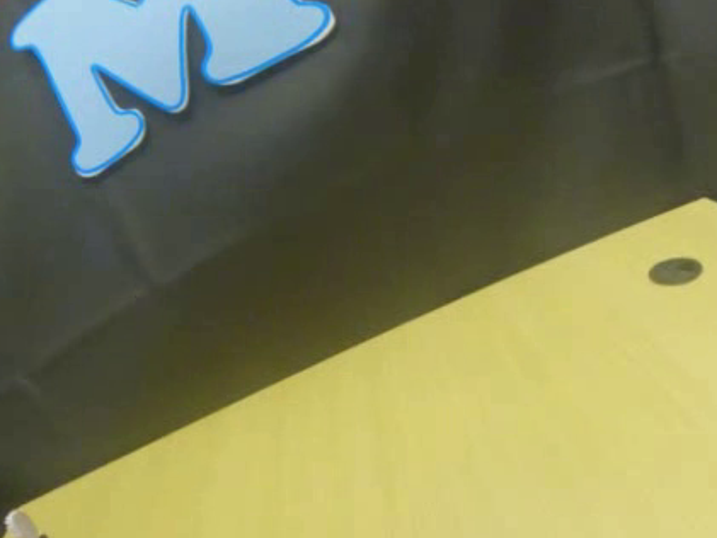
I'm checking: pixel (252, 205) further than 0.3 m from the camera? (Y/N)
Y
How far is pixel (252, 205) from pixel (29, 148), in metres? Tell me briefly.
In the real scene, pixel (252, 205) and pixel (29, 148) are separated by 0.337 m, point to point.
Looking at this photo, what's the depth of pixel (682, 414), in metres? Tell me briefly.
Looking through the camera, pixel (682, 414) is about 0.306 m away.
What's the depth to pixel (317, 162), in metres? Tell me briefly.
Pixel (317, 162) lies at roughly 0.616 m from the camera.
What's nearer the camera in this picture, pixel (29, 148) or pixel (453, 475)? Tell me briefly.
Of pixel (29, 148) and pixel (453, 475), the one in front from the camera's view is pixel (453, 475).
